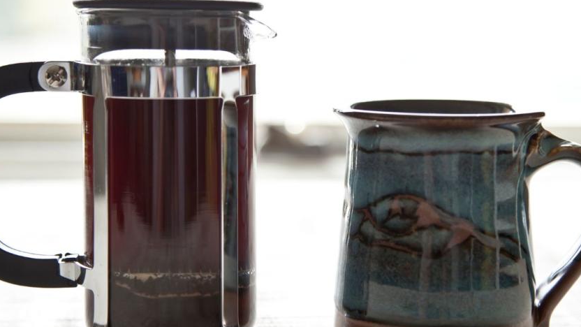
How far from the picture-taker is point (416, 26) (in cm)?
149

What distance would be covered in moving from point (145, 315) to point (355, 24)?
3.46 feet

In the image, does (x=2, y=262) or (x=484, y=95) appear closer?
(x=2, y=262)

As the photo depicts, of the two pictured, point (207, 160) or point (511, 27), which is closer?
point (207, 160)

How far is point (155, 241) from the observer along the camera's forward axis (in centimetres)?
48

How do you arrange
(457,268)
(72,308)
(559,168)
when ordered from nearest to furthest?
(457,268) < (72,308) < (559,168)

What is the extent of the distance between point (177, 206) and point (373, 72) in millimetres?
1060

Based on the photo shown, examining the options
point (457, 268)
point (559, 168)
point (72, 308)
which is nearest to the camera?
point (457, 268)

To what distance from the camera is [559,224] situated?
914 millimetres

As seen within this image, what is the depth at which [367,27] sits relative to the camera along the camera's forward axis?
4.86 feet

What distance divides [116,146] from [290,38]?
3.42 feet

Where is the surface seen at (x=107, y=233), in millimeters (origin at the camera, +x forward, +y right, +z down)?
(488, -98, 37)

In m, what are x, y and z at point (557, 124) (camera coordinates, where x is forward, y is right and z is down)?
(1.44, 0.43, -0.06)

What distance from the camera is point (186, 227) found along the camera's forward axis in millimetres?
483

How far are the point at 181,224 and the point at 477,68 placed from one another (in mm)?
1107

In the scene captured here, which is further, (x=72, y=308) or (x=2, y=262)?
(x=72, y=308)

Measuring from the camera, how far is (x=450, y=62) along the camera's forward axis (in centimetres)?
151

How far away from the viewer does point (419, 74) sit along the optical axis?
151 centimetres

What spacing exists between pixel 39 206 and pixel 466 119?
0.68 metres

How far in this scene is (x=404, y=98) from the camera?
53 cm

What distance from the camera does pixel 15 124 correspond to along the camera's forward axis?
4.77ft

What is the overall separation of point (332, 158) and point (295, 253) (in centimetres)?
59

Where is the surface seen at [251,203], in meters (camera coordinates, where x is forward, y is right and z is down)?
(0.53, -0.02, 0.02)
